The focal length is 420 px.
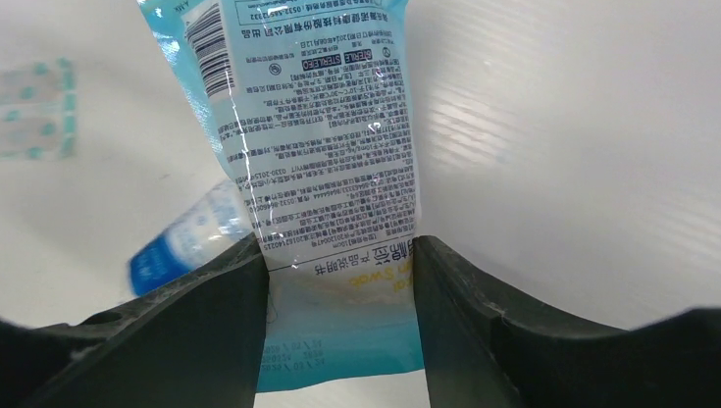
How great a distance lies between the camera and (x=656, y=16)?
0.188 m

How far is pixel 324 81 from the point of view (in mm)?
127

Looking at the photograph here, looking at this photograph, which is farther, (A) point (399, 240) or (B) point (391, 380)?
(B) point (391, 380)

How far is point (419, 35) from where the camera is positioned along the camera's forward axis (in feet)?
0.692

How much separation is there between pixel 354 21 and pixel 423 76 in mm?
91

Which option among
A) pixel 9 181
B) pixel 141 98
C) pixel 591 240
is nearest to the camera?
pixel 591 240

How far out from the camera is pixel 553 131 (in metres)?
0.200

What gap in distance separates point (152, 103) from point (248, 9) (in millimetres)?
155

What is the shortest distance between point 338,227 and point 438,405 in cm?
5.6

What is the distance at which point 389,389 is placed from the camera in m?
0.226

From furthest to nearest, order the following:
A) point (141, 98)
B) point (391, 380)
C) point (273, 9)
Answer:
1. point (141, 98)
2. point (391, 380)
3. point (273, 9)

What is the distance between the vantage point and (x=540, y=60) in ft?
0.655

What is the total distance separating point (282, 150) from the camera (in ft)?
0.411

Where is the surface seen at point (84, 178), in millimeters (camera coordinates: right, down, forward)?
(-175, -16, 261)

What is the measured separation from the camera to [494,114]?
206 mm

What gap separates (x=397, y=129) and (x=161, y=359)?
0.094 m

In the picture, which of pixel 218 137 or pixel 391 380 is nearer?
pixel 218 137

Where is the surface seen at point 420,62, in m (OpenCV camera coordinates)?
(0.030, -0.071, 0.212)

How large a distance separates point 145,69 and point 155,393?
237 millimetres

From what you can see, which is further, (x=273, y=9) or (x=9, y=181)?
(x=9, y=181)

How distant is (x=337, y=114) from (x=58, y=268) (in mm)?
248

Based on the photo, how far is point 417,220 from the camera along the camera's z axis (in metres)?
0.136

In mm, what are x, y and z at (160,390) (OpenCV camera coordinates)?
(-29, 27, 62)
